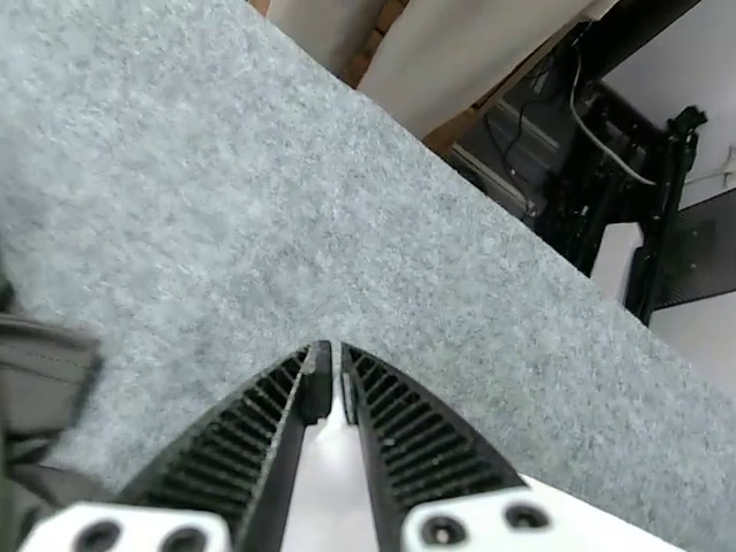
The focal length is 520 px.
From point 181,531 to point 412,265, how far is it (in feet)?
0.661

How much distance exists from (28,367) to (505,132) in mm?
873

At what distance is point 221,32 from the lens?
0.272m

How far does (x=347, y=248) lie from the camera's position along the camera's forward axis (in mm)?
254

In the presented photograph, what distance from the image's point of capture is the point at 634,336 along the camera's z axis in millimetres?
285

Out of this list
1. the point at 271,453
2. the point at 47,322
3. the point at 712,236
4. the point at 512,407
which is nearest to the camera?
the point at 271,453

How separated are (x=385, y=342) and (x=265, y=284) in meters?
0.062

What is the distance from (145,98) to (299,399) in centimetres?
19.5

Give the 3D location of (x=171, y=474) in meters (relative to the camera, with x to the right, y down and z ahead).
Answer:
(-0.029, 0.033, 0.085)

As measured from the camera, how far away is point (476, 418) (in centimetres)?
24.6

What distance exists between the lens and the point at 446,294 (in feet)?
0.860

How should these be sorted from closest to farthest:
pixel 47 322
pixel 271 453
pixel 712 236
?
pixel 271 453
pixel 47 322
pixel 712 236

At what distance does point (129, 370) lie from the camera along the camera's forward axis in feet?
0.687

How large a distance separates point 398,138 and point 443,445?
21.6cm

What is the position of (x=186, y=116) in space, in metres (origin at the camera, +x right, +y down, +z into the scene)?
(-0.080, -0.074, 0.252)

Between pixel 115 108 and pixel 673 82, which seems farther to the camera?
pixel 673 82

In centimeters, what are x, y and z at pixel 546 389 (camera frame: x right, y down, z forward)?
(9.6, 5.9, 26.1)

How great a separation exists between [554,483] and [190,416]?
0.169m

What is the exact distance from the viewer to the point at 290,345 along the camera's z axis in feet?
0.760

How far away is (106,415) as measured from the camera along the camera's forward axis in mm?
202

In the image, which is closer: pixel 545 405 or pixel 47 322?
pixel 47 322

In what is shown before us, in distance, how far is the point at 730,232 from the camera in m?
0.779
